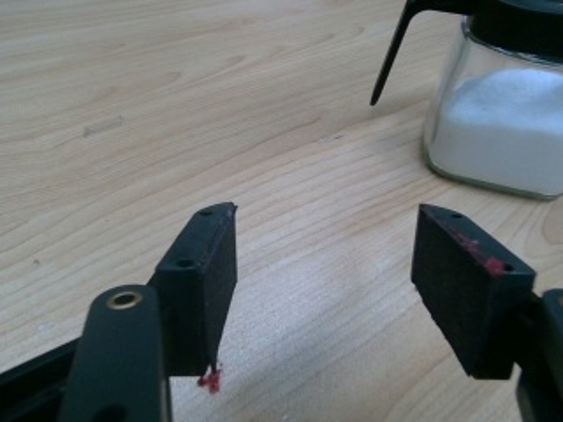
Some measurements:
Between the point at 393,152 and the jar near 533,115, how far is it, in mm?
About 67 mm apart.
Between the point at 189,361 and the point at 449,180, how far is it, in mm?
About 162 mm apart.
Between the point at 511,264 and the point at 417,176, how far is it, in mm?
About 129 mm apart.
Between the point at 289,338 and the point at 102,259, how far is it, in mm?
About 80 mm apart.
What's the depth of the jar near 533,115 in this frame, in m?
0.156 m or so.
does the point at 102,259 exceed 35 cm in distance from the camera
No
